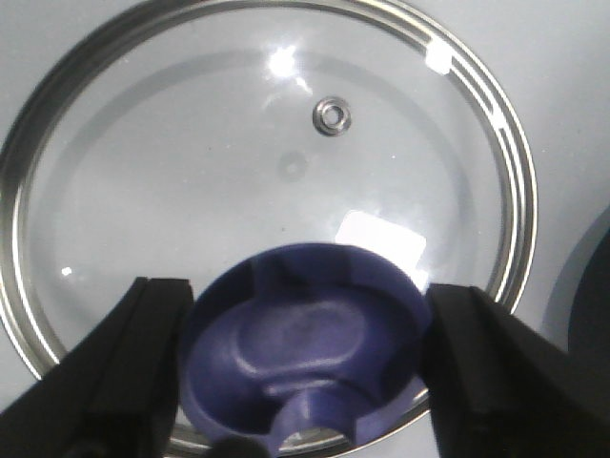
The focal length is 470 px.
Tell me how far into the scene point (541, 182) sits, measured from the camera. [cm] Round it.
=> 19 centimeters
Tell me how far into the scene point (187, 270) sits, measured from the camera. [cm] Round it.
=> 18 centimeters
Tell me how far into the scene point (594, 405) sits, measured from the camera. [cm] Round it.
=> 7 centimeters
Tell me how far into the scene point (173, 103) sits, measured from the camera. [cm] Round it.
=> 16 centimeters
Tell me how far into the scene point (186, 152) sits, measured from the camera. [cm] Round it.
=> 16 centimeters
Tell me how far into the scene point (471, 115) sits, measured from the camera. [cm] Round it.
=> 17 centimeters
